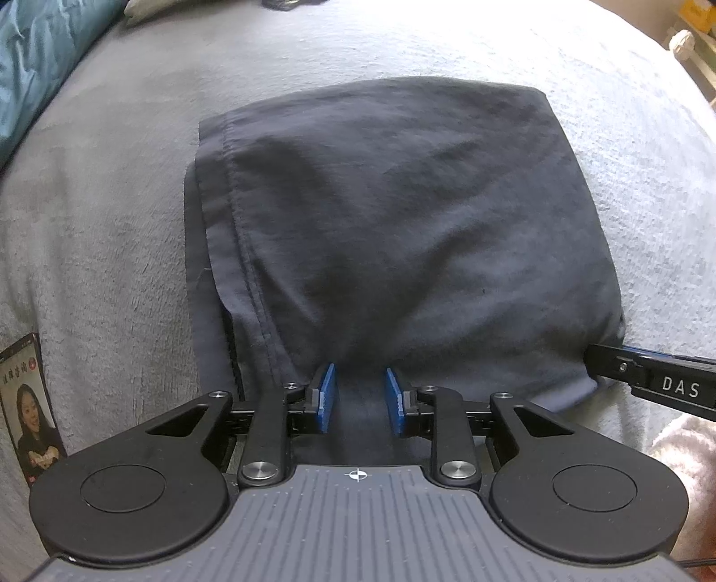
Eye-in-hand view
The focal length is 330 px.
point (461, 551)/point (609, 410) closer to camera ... Point (461, 551)
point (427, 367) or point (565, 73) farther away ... Point (565, 73)
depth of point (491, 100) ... 197 mm
